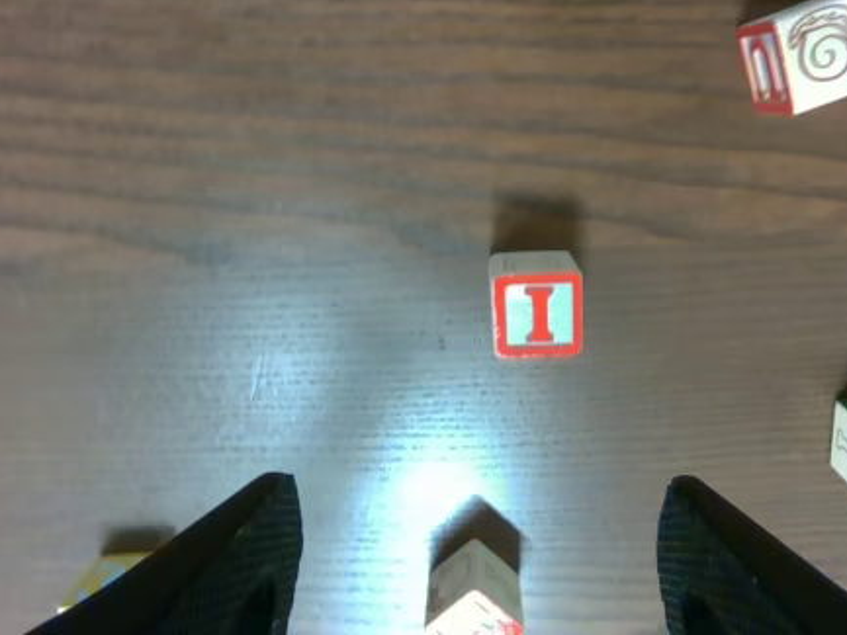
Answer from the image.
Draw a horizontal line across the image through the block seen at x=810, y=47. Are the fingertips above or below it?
Below
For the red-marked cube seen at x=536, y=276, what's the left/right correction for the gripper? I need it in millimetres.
Right by 22 millimetres
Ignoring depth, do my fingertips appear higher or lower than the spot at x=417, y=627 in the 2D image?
Higher
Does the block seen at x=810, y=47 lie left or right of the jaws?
Right
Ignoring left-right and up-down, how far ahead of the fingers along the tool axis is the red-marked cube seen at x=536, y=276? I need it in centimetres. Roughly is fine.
Roughly 12 centimetres
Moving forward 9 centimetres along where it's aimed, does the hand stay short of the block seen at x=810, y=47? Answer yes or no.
Yes
